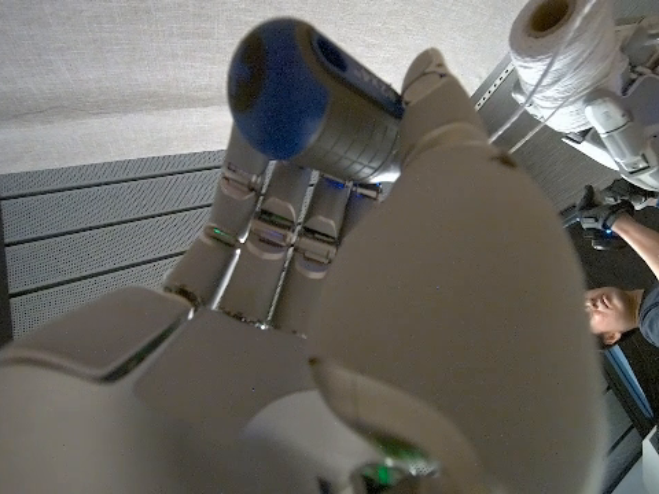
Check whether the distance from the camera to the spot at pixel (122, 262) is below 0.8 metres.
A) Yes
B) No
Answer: B
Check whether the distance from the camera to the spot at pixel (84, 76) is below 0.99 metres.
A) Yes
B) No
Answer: A
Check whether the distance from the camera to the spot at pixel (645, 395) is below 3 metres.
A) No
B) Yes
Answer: B
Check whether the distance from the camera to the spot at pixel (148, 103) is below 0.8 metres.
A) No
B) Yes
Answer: B
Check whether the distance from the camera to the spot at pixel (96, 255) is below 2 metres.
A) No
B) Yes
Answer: B
